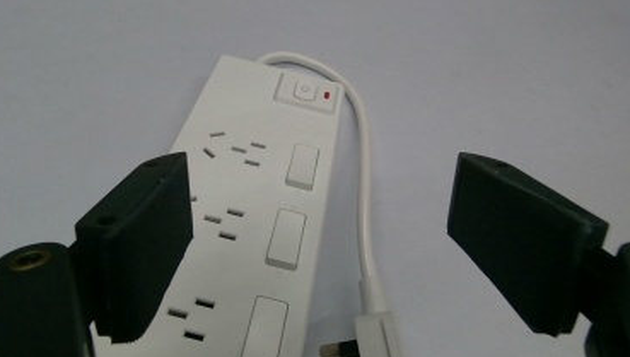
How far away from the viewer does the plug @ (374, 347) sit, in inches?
Approximately 5.8 in.
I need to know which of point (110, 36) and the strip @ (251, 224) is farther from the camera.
Point (110, 36) is the farther one.
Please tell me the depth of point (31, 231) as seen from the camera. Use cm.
About 17.7 cm from the camera.
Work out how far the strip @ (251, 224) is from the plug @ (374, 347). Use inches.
Somewhere around 2.9 in.
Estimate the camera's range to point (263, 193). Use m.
That's 0.186 m.
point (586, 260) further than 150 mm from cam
nope
